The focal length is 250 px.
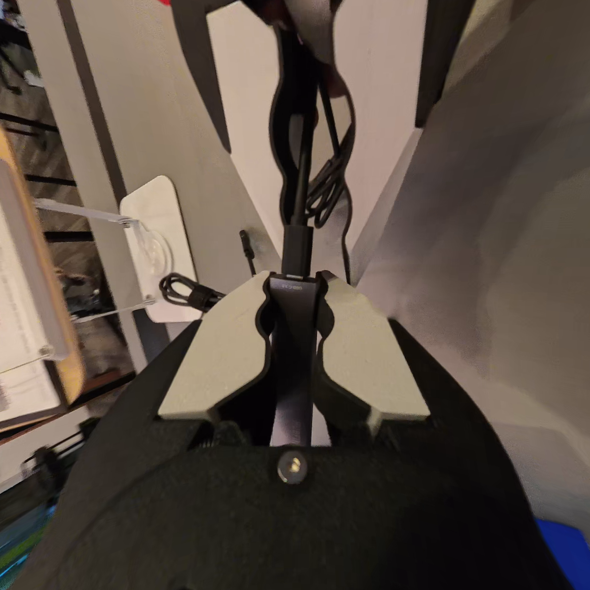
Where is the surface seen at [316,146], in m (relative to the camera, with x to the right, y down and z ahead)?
(0.021, -0.145, 0.241)

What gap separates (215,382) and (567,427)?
268 millimetres

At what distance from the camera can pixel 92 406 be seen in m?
3.042

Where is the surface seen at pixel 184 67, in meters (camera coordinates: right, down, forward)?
(-0.136, -0.280, 0.305)

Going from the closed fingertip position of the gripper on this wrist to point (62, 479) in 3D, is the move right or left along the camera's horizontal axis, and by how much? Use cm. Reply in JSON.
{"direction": "left", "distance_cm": 155.2}

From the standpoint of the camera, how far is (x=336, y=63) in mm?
77

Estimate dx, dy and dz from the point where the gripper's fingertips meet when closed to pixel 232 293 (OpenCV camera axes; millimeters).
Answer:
(-27, 10, -36)

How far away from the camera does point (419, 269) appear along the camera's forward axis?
0.711ft

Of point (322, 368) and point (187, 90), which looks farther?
point (187, 90)

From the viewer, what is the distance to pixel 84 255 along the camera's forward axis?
226.4 centimetres

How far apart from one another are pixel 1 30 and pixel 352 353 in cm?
280.2

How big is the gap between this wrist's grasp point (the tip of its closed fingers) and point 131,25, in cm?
46.2

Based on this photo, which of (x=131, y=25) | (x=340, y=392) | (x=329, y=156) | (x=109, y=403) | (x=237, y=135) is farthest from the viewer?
(x=109, y=403)

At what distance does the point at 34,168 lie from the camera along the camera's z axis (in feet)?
8.030

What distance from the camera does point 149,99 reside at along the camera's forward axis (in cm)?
35.1

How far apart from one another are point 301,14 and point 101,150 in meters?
0.526

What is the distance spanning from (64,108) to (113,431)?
71.1 centimetres

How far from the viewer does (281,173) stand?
9.7 centimetres

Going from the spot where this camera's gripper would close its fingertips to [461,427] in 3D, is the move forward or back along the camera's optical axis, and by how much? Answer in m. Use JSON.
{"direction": "back", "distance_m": 0.083}

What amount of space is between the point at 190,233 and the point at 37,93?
3045mm

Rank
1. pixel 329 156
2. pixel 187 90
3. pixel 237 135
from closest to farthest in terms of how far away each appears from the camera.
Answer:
pixel 237 135, pixel 329 156, pixel 187 90

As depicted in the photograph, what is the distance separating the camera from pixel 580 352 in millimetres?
174

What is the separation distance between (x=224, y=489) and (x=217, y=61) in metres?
0.126

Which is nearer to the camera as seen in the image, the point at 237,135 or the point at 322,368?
the point at 322,368

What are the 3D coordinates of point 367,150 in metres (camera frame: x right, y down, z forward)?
(0.025, -0.049, 0.084)

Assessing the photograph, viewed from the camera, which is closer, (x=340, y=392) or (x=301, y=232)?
(x=340, y=392)

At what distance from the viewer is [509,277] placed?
0.186m
